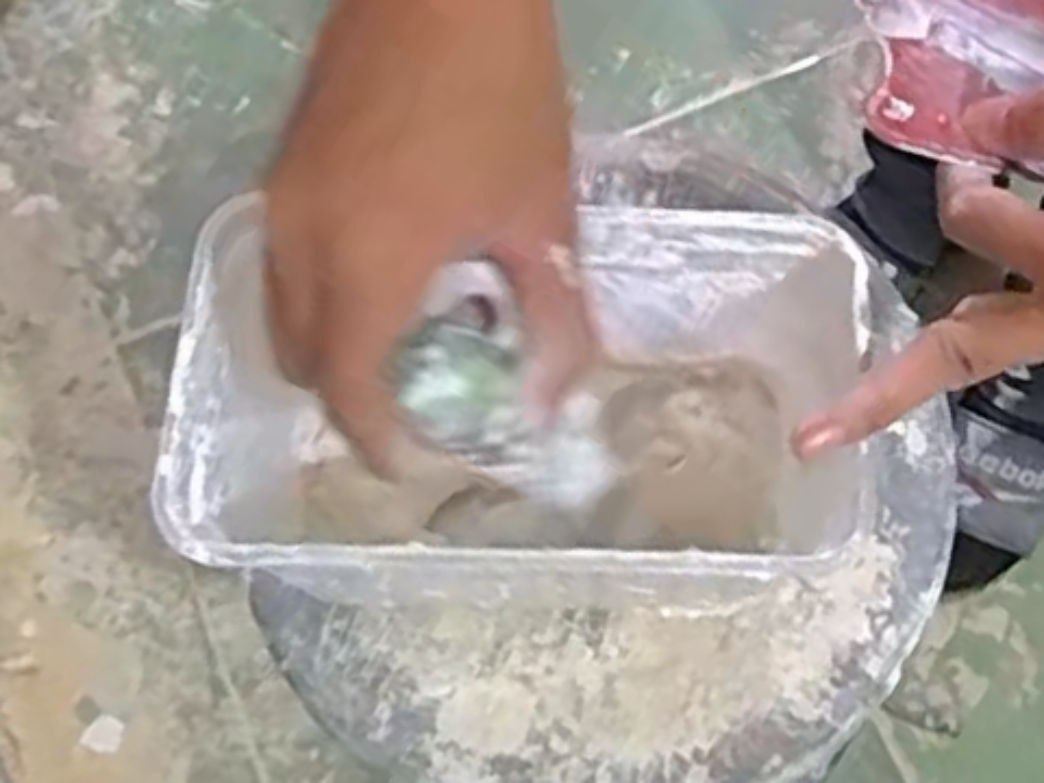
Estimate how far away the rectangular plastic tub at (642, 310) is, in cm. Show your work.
Edge pixels: (158, 453), (877, 480)
Physical size: about 23.5 cm
Apparent size = sqrt((877 - 158)^2 + (480 - 453)^2) = 720 px
Focal length: about 1270 px
Distance = focal length * physical size / apparent size = 1270 * 23.5 / 720 = 41.5 cm
